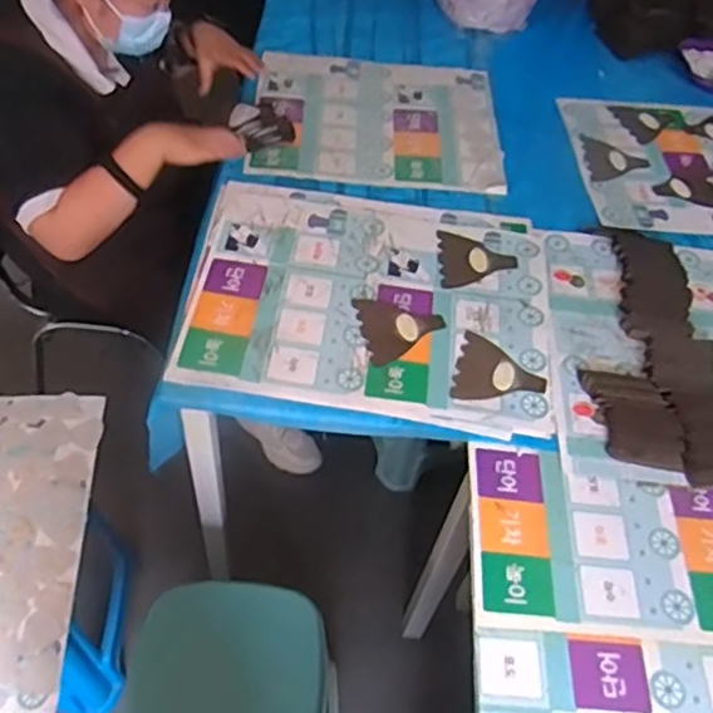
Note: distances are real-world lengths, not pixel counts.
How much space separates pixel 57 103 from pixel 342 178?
0.480m

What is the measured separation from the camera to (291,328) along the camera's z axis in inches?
40.71

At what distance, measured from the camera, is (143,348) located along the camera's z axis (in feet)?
4.830

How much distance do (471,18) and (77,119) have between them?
0.853m

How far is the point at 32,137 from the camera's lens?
120.7 centimetres

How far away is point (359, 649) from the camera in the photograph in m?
1.672

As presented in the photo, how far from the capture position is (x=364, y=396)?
3.206ft

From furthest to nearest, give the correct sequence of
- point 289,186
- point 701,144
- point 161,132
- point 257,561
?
1. point 257,561
2. point 701,144
3. point 289,186
4. point 161,132

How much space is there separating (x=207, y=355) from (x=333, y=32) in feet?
2.888

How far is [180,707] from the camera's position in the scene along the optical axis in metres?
0.996

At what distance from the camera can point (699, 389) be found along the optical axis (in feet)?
3.268

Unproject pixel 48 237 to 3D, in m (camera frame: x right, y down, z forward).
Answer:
(-0.481, -0.185, 1.129)

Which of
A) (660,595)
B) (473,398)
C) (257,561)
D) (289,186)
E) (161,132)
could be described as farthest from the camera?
(257,561)

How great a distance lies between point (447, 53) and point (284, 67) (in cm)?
34.4

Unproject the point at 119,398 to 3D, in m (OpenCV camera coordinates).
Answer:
(-0.491, 0.087, 1.501)

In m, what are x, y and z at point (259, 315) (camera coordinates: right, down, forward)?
(-0.140, -0.059, 1.044)

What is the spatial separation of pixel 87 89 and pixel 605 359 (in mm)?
913

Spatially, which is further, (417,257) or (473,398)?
(417,257)

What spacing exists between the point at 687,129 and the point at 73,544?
51.79 inches

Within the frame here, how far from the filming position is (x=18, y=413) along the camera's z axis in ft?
4.176

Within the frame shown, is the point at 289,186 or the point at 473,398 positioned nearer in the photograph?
the point at 473,398

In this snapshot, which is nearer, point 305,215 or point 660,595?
point 660,595

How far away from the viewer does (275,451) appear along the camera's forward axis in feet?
5.528
